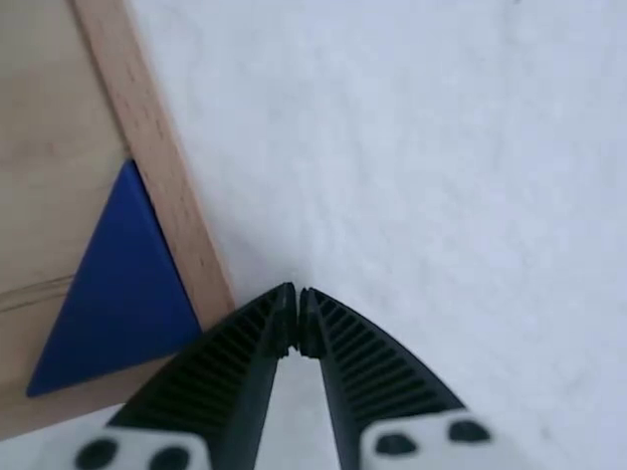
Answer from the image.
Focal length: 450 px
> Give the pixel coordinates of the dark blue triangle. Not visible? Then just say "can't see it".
119,287
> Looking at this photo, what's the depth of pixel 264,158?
About 11.5 centimeters.
